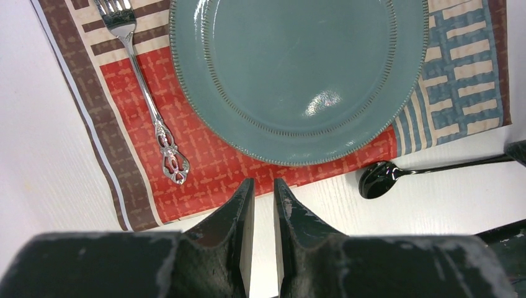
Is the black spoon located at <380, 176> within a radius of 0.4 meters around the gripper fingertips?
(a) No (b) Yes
b
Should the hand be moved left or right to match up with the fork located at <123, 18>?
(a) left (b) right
a
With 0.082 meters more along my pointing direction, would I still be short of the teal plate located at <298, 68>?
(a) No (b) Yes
b
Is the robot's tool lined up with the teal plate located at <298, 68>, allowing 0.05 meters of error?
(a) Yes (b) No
a
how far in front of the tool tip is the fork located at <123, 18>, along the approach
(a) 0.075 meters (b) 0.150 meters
b
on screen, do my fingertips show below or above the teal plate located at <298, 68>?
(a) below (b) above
a
